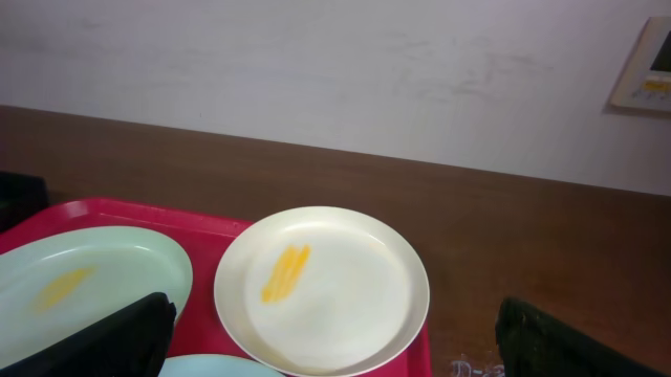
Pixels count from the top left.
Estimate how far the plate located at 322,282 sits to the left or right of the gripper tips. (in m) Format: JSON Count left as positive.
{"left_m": 0.011}
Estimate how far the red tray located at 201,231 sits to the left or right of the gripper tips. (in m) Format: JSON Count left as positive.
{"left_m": 0.149}
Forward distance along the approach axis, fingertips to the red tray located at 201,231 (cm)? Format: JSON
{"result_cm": 25.4}
